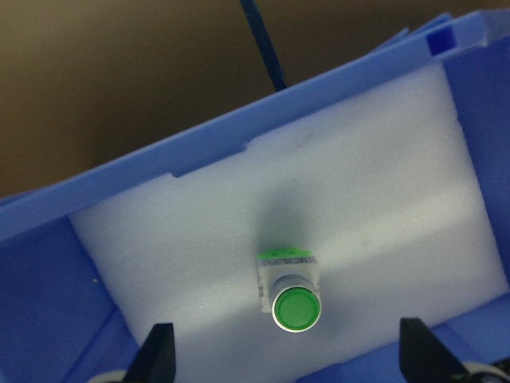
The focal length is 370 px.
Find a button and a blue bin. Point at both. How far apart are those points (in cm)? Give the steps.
Button: at (295, 297), depth ≈ 24.2 cm
Blue bin: at (198, 143), depth ≈ 15.2 cm
Difference in the image plane ≈ 10.2 cm
Depth difference = 24.2 − 15.2 = 9.0 cm
Straight-line distance = √(difference in the image plane² + depth difference²) = √(10.2² + 9.0²) = 13.6 cm
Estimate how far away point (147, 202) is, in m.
0.28
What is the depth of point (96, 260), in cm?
29.1
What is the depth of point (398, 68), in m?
0.14
